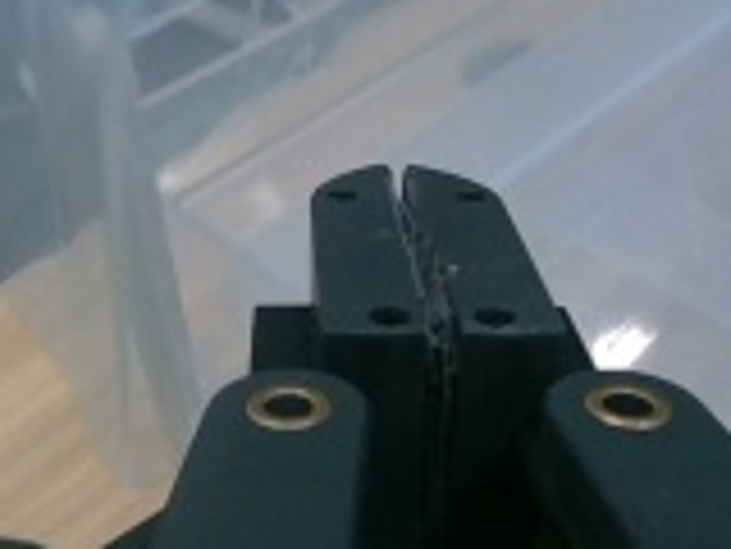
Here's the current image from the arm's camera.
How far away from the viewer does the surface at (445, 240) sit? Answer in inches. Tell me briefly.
In camera coordinates, the surface at (445, 240) has a depth of 4.2in.
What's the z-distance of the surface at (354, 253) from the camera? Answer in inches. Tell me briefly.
Relative to the camera, the surface at (354, 253) sits at a depth of 4.0in.
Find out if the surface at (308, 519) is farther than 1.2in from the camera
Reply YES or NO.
YES
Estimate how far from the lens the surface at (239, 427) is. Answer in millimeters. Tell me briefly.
Measured from the camera, the surface at (239, 427) is 76mm away.
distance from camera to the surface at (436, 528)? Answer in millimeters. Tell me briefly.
From the viewpoint of this photo, the surface at (436, 528) is 93mm away.
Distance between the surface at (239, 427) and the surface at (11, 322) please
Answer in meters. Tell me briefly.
The estimated distance from the surface at (11, 322) to the surface at (239, 427) is 0.364m.
